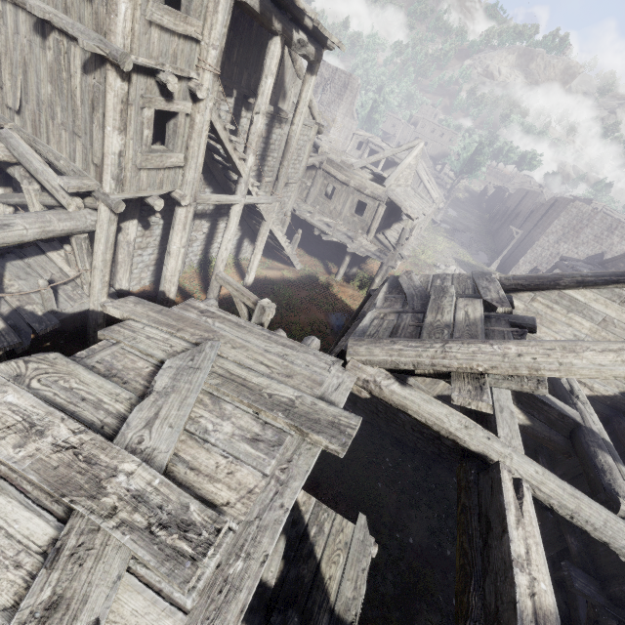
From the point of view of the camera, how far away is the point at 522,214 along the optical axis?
42.8 meters

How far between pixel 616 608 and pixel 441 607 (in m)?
3.44

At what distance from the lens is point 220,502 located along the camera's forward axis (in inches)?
97.4

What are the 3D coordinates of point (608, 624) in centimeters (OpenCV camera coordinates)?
(541, 569, 570)

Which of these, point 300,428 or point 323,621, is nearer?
point 300,428

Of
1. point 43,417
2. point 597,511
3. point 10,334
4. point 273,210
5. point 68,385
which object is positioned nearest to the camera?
point 43,417

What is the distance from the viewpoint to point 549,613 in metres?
2.75

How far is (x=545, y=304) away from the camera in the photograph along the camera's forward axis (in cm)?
761

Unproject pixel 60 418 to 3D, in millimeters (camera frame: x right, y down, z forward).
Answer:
(-2162, 907, 2676)

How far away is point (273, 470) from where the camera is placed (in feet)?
9.41

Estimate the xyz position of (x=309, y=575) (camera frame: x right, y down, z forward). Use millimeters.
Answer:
(-53, 4116, 4887)

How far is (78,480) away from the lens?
2287 mm

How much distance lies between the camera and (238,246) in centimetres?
1669

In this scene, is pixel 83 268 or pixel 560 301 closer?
pixel 560 301

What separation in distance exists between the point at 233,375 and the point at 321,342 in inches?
410

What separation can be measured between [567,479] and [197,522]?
9.56 metres

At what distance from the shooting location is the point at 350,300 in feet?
57.6

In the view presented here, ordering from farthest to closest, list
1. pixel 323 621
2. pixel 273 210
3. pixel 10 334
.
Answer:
pixel 273 210 → pixel 10 334 → pixel 323 621

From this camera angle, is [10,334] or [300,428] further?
[10,334]

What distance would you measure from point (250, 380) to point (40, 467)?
187 cm

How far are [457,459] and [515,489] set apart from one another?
759cm

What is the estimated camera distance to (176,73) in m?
7.04

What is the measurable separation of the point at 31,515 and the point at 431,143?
268ft
